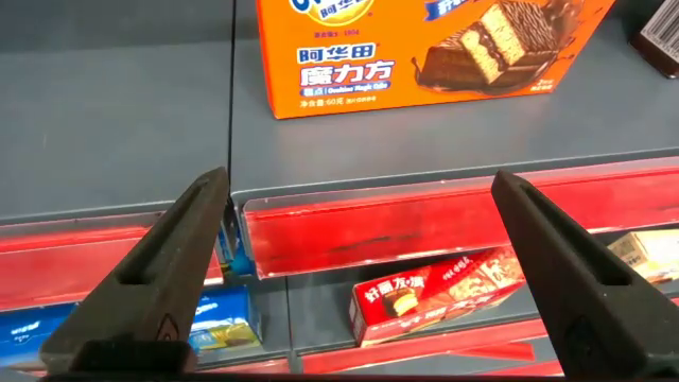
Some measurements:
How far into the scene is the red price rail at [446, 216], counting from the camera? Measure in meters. 0.191 m
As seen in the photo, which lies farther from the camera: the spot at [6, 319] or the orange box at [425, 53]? the spot at [6, 319]
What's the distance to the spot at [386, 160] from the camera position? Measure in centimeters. 19.4 cm
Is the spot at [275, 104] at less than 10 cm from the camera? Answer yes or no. no
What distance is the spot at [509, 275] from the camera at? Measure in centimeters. 49.6 cm
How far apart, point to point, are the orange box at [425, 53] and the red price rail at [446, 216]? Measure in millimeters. 90 mm
